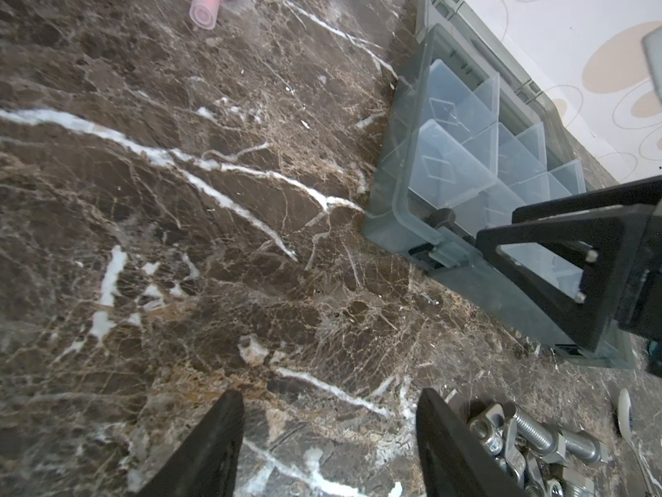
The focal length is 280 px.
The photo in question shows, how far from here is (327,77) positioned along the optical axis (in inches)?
9.14

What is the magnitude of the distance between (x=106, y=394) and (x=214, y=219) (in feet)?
0.29

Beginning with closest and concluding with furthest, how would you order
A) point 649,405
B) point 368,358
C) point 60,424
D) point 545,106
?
point 60,424
point 368,358
point 649,405
point 545,106

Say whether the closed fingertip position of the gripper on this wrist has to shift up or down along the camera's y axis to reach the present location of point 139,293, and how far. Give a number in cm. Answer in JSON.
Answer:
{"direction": "up", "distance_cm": 3.1}

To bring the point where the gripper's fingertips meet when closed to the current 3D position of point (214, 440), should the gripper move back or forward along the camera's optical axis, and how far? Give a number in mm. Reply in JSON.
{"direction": "back", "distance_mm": 23}

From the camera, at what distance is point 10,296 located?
11.0cm

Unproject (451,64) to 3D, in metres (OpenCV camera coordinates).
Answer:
(0.115, -0.165, 0.268)

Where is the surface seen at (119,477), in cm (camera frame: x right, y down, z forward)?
(-8.6, 8.7, 11.2)

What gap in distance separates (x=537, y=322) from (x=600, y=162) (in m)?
0.59

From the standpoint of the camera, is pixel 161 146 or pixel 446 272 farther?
pixel 446 272

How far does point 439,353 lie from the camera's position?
0.21m

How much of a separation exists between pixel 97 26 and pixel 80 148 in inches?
2.82

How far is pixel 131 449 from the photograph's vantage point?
0.380 feet

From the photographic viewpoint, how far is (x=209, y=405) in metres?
0.13

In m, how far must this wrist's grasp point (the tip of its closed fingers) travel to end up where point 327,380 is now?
0.07

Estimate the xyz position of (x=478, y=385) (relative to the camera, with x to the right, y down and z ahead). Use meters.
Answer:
(0.120, 0.104, 0.227)

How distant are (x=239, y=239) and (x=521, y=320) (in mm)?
243

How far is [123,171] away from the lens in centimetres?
14.0

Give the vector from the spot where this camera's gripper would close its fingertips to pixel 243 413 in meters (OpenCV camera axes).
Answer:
(-0.029, 0.003, 0.002)

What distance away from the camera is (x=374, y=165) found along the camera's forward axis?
233 millimetres

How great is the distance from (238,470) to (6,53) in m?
0.21

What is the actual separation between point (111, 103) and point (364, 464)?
0.23 m

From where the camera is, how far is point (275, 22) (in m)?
0.22

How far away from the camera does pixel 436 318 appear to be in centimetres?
22.3

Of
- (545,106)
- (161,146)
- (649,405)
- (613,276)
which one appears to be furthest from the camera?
(545,106)

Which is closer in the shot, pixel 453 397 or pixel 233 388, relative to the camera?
pixel 233 388

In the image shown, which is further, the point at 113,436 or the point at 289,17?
the point at 289,17
